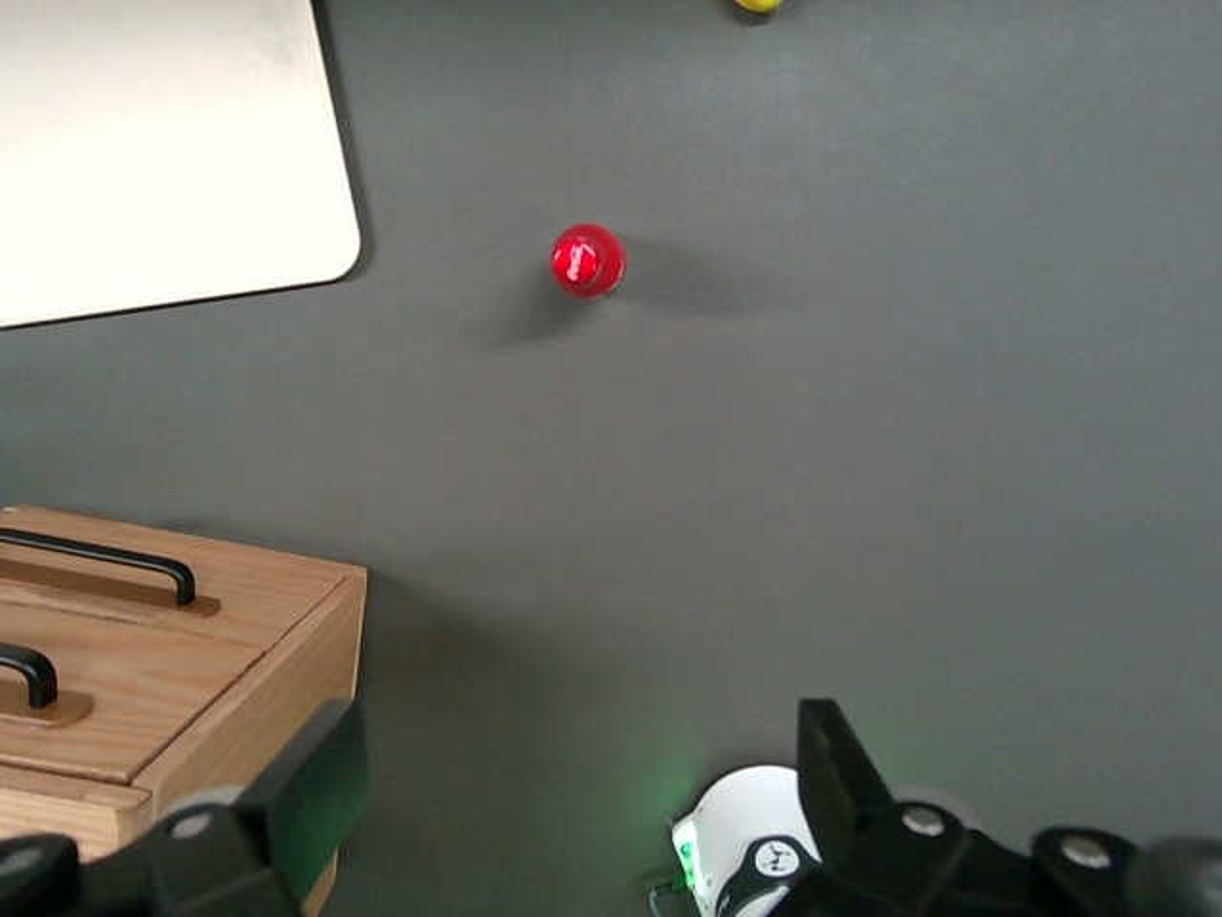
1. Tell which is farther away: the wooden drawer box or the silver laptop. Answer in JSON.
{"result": "silver laptop"}
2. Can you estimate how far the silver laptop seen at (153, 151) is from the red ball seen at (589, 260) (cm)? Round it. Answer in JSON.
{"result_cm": 42}
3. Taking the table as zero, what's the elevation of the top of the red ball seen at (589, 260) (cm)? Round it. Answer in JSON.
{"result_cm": 16}
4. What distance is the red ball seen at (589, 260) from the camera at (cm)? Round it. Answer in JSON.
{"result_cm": 48}
